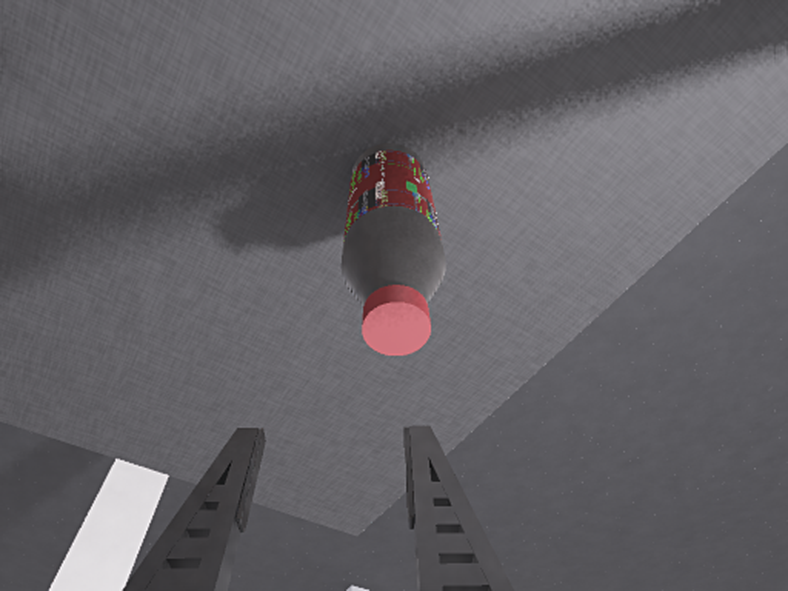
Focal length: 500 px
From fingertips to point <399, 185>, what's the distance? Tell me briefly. Distance from the claw tips to point <399, 185> is estimated at 19.7 cm.
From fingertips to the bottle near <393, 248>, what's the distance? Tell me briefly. Distance from the claw tips to the bottle near <393, 248> is estimated at 13.8 cm.
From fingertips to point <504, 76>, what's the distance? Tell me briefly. Distance from the claw tips to point <504, 76> is estimated at 28.3 cm.
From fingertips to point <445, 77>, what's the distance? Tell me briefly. Distance from the claw tips to point <445, 77> is estimated at 27.3 cm.
